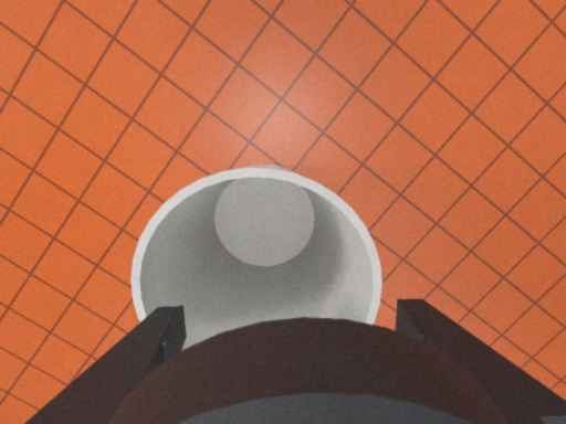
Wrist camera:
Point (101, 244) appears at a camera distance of twenty-two centimetres.
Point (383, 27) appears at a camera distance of nineteen centimetres.
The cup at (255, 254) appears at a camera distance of twenty-two centimetres.
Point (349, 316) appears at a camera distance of fifteen centimetres.
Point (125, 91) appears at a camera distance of twenty centimetres.
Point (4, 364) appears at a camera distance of twenty-four centimetres.
